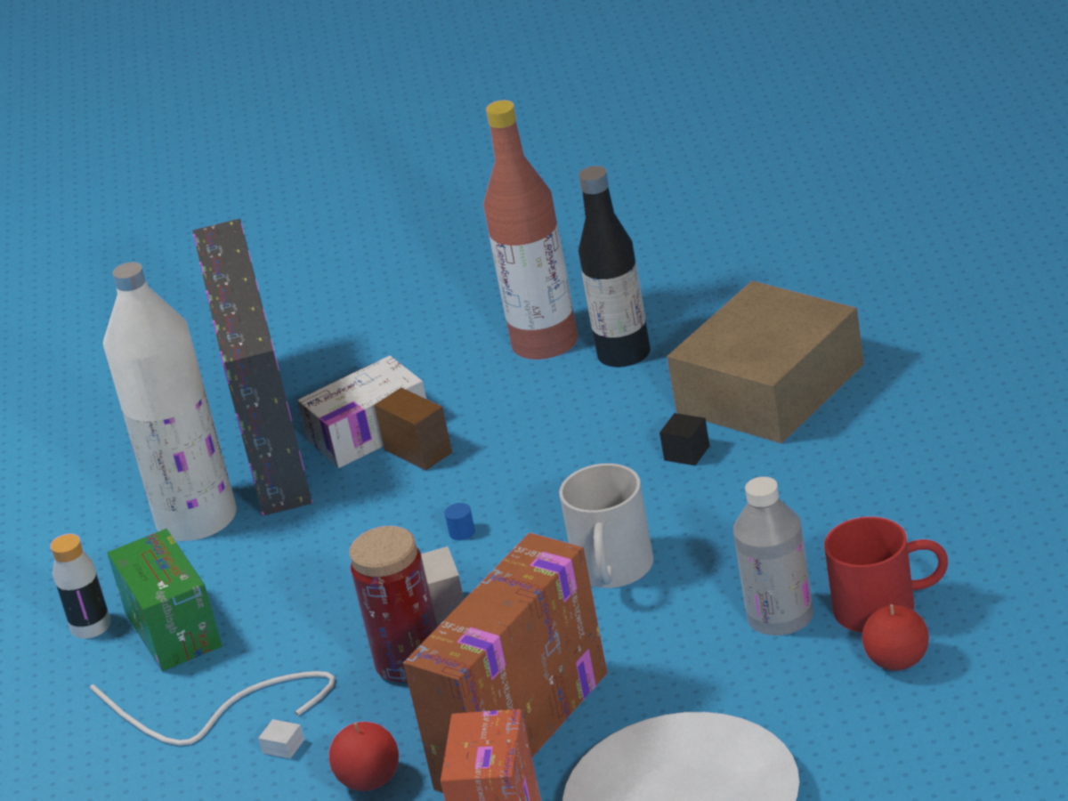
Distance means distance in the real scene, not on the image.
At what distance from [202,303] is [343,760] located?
3.126ft

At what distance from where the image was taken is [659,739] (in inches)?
108.20

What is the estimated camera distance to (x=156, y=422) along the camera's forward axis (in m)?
3.071

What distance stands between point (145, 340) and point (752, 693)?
72.1cm

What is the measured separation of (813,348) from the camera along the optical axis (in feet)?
10.271

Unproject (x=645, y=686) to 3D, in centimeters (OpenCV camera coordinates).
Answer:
(10.6, 27.1, 283.5)

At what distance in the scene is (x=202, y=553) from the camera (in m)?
3.133

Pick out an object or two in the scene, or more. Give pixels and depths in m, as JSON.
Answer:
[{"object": "cylinder", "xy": [459, 521], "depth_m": 3.063}, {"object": "block", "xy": [413, 428], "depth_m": 3.163}]

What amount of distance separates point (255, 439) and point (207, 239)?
277 millimetres

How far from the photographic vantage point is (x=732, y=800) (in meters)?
2.677

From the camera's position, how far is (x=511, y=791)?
250.7cm

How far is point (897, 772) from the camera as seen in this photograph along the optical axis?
2.679 meters

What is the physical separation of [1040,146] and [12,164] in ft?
4.407

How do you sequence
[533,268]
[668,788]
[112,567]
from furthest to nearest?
[533,268]
[112,567]
[668,788]

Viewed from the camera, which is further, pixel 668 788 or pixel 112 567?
pixel 112 567

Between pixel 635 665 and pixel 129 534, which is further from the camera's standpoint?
pixel 129 534

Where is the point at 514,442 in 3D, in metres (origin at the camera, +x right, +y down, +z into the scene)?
(-0.021, 0.045, 3.207)

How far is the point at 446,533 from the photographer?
3091 millimetres
